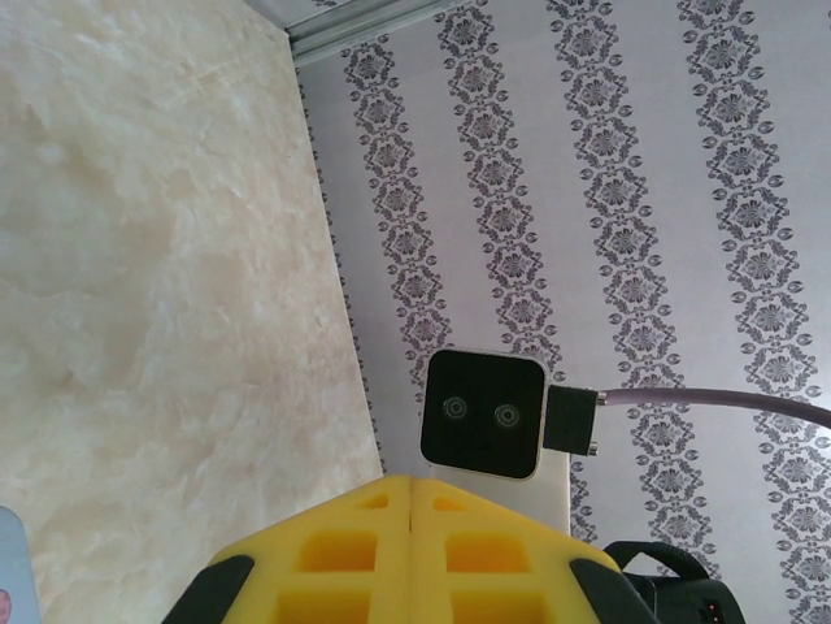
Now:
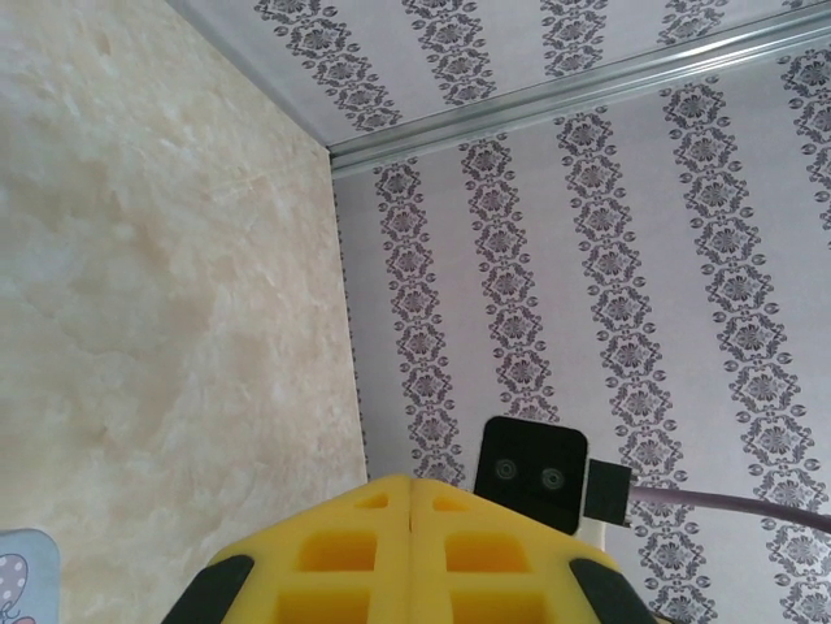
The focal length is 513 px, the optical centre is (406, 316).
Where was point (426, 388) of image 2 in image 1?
[416, 289]
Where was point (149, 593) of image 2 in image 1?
[149, 524]
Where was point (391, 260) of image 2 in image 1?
[369, 156]
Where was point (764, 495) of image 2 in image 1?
[754, 372]
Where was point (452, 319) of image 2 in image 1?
[438, 215]
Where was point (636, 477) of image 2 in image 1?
[629, 365]
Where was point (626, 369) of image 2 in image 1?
[621, 256]
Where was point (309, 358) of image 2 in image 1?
[289, 270]
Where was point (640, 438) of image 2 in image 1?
[634, 325]
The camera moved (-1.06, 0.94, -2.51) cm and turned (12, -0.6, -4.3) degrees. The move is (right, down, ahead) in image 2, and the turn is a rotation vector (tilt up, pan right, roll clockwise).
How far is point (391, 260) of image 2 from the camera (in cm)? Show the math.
In image 1: (369, 156)
Lens distortion: small
With the camera's turn undone = (369, 156) rotated by (-12, 0.6, 4.3) degrees = (383, 266)
Shift in x = 383 - 391 = -8 px, too small to triangulate
Depth by eye ≈ 74.9 cm
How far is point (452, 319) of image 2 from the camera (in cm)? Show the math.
In image 1: (438, 215)
Lens distortion: small
With the camera's turn undone = (438, 215) rotated by (-12, 0.6, 4.3) degrees = (446, 326)
Shift in y = 326 - 319 = 7 px, too small to triangulate
Depth by eye ≈ 71.2 cm
